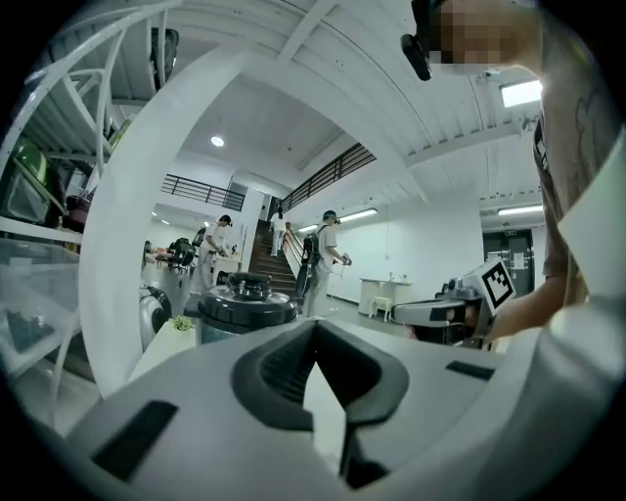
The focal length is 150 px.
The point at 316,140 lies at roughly 481.6 centimeters from the camera.
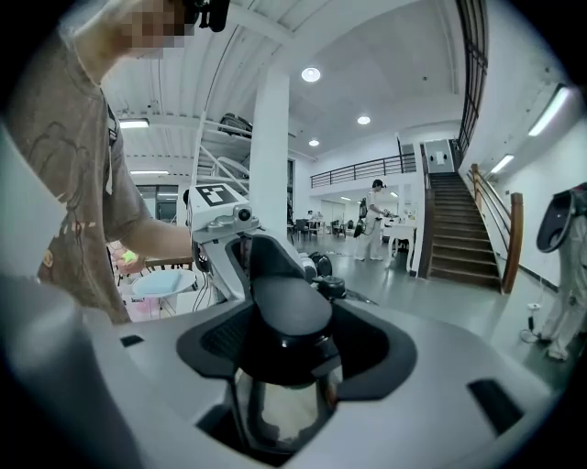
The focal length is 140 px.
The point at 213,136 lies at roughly 99.3 centimeters from the camera.
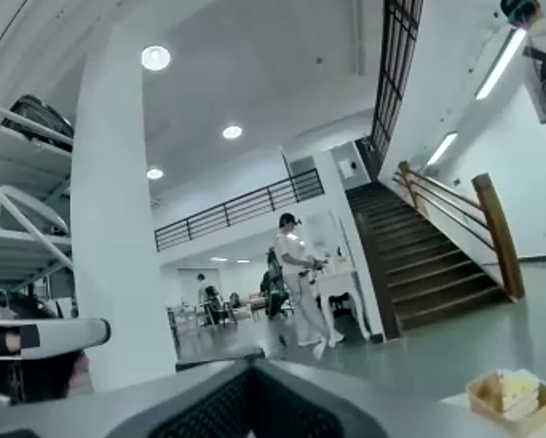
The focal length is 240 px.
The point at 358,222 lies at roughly 236.0 centimeters from the camera.
